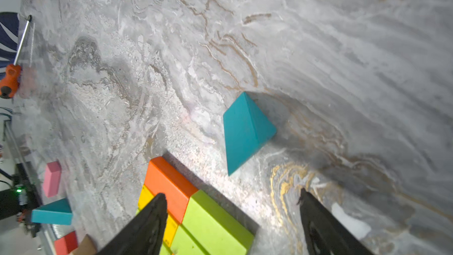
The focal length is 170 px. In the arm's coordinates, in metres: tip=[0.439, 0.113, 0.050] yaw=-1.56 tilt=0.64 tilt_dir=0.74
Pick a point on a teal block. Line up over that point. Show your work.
Teal block: pixel (54, 213)
Where the gripper would land: (259, 175)
Offset right in the image ≈ -0.371 m
Offset up in the image ≈ -0.126 m
Image right, in the arm's axes = (cos(yaw), sin(yaw)) = (cos(-1.56), sin(-1.56)) = (0.011, -1.000)
Image up, in the arm's axes = (-sin(yaw), cos(yaw)) = (1.000, 0.011)
Move = offset right × image right + offset up × image up = -0.371 × (0.011, -1.000) + (-0.126) × (1.000, 0.011) = (-0.130, 0.370) m
Goal = tip + move = (0.439, 0.113) + (-0.130, 0.370) = (0.309, 0.483) m
Distance to move = √((-0.130)² + 0.370²) = 0.392 m
Lined up before the move (within 0.02 m)? 0.392 ≥ 0.02, so no
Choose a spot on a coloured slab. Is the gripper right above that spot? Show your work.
Coloured slab: pixel (224, 237)
Where the gripper would land: (259, 175)
Offset right in the image ≈ -0.024 m
Offset up in the image ≈ -0.045 m
Image right, in the arm's axes = (cos(yaw), sin(yaw)) = (cos(-1.56), sin(-1.56)) = (0.011, -1.000)
Image up, in the arm's axes = (-sin(yaw), cos(yaw)) = (1.000, 0.011)
Move = offset right × image right + offset up × image up = -0.024 × (0.011, -1.000) + (-0.045) × (1.000, 0.011) = (-0.045, 0.024) m
Goal = tip + move = (0.439, 0.113) + (-0.045, 0.024) = (0.394, 0.137) m
Distance to move = √((-0.045)² + 0.024²) = 0.051 m
Lined up (within 0.02 m)? 0.051 ≥ 0.02, so no
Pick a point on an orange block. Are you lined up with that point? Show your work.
Orange block: pixel (165, 180)
Where the gripper would land: (259, 175)
Offset right in the image ≈ -0.088 m
Offset up in the image ≈ -0.015 m
Image right, in the arm's axes = (cos(yaw), sin(yaw)) = (cos(-1.56), sin(-1.56)) = (0.011, -1.000)
Image up, in the arm's axes = (-sin(yaw), cos(yaw)) = (1.000, 0.011)
Move = offset right × image right + offset up × image up = -0.088 × (0.011, -1.000) + (-0.015) × (1.000, 0.011) = (-0.016, 0.088) m
Goal = tip + move = (0.439, 0.113) + (-0.016, 0.088) = (0.423, 0.201) m
Distance to move = √((-0.016)² + 0.088²) = 0.089 m
Lined up (within 0.02 m)? 0.089 ≥ 0.02, so no
